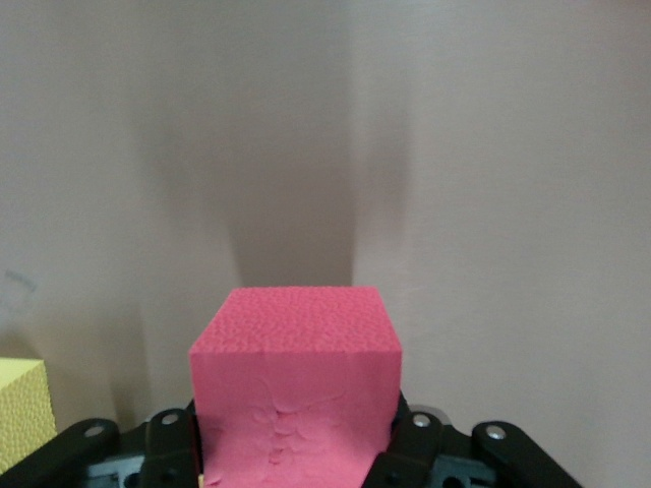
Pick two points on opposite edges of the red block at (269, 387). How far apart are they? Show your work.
Actual size ≈ 5.8 cm
Edge pixels: (193, 387), (399, 387)
Size in pixels = 399 − 193 = 206 px
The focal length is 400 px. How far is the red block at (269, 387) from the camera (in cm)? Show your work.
Distance = focal length × actual size / size in pixels = 400 × 5.8 / 206 = 11.3 cm
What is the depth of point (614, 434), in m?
0.24
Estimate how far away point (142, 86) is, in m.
0.21
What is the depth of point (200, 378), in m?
0.11
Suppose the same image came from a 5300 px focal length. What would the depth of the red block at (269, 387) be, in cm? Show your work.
Distance = focal length × actual size / size in pixels = 5300 × 5.8 / 206 = 149.2 cm
